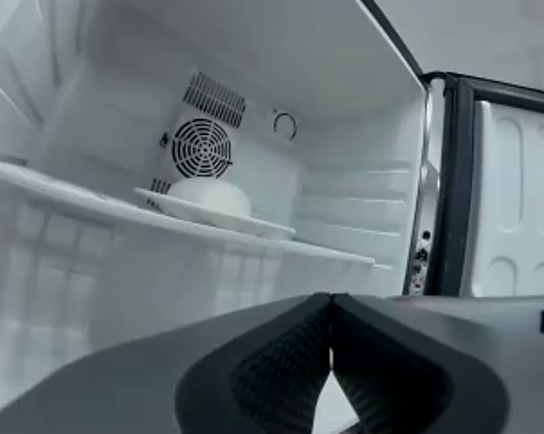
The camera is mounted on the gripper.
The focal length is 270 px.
Which of the two, the point at (353, 238) or the point at (478, 135), is further from the camera?
point at (353, 238)
For this image, is the round fan grille @ (204, 148) less than 50 centimeters away from the camera?
yes
What's the distance from my viewpoint to the point at (418, 148)? Answer in centimeters. Number only.
29.6
depth of the point at (388, 152)
Answer in centimeters. Number only.
32.6
